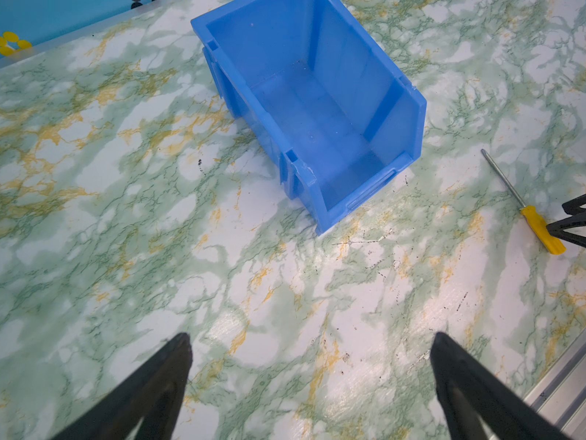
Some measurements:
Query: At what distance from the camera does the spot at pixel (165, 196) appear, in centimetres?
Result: Roughly 32 cm.
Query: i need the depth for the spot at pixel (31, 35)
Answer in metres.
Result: Roughly 0.36 m.
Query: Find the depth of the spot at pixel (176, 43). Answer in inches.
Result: Roughly 14 in.
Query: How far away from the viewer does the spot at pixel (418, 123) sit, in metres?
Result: Roughly 0.25 m.
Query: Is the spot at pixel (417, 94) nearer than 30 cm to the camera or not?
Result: Yes.
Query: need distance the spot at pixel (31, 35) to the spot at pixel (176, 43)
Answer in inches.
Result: Roughly 8 in.
